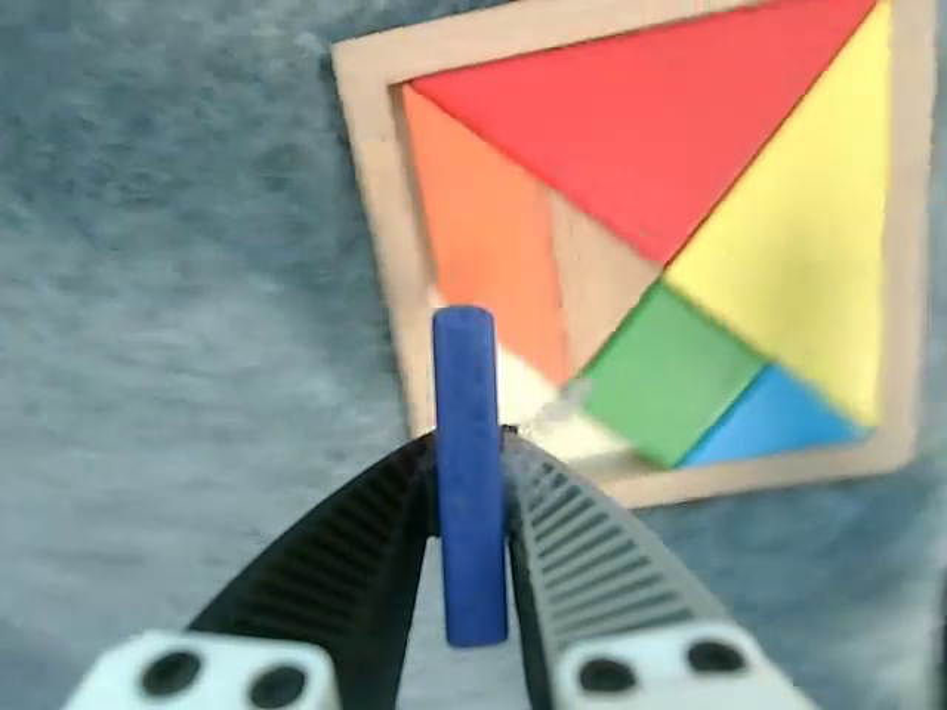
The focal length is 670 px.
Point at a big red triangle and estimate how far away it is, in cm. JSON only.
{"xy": [668, 117], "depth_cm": 13.9}
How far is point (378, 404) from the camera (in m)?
0.170
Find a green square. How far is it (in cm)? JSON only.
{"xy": [668, 377], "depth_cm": 15.7}
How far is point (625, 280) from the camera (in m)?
0.151
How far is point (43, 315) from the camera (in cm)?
16.2
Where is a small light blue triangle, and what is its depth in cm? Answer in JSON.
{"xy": [777, 420], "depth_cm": 16.1}
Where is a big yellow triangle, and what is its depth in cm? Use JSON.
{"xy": [805, 252], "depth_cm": 14.8}
